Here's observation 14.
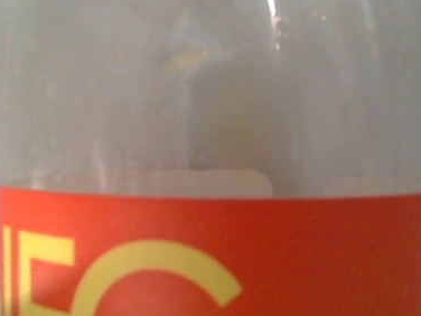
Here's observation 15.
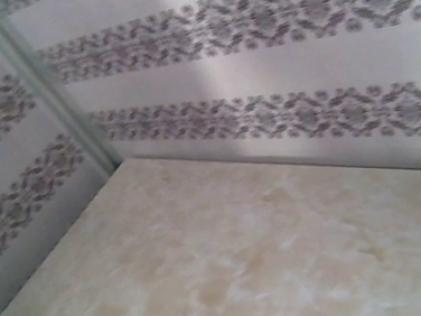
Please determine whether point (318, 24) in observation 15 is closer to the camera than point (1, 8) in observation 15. yes
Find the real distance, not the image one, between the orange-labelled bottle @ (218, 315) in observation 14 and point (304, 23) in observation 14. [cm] about 7.4 centimeters
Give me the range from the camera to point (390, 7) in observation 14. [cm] about 9.7 centimeters
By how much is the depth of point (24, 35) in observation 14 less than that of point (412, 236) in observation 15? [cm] 31.9 centimeters
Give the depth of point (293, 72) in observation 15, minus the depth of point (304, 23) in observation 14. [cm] 39.1 centimeters
